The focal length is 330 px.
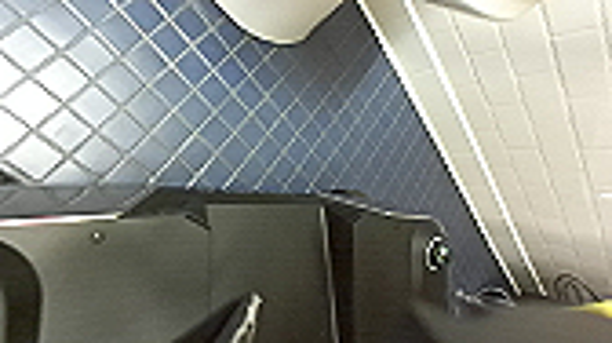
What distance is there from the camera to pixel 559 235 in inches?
41.91

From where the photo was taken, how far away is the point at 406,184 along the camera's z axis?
3.111ft

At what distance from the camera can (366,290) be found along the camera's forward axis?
0.435m

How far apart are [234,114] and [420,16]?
0.505 m

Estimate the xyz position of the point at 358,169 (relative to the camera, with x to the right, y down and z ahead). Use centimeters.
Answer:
(14.4, -2.7, 82.0)

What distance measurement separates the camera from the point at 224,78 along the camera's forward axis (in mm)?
596

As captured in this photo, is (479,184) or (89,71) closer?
(89,71)

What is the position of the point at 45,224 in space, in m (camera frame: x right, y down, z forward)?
(-0.185, 0.032, 0.235)

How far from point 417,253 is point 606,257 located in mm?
944

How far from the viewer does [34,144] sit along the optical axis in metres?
0.436

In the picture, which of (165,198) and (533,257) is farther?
(533,257)

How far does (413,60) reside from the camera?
0.861 meters

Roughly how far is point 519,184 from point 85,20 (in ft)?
3.737

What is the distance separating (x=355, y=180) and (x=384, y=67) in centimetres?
32.3

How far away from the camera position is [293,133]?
693mm

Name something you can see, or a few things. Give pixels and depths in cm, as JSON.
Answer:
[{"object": "floor", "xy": [183, 111], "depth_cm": 55.4}]

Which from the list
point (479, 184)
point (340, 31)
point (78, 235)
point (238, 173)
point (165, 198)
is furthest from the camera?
point (479, 184)

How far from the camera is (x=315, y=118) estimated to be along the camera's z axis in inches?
28.71
